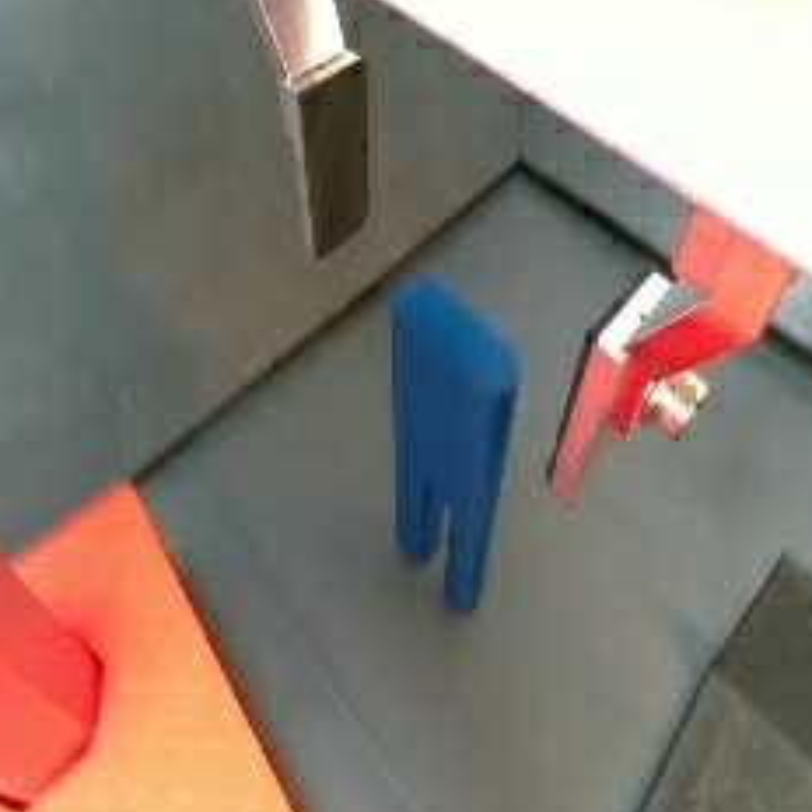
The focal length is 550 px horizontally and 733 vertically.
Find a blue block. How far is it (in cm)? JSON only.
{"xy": [456, 372], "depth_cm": 14.1}
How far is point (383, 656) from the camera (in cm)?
20.7
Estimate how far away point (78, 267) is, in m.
0.222
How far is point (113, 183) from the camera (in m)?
0.227
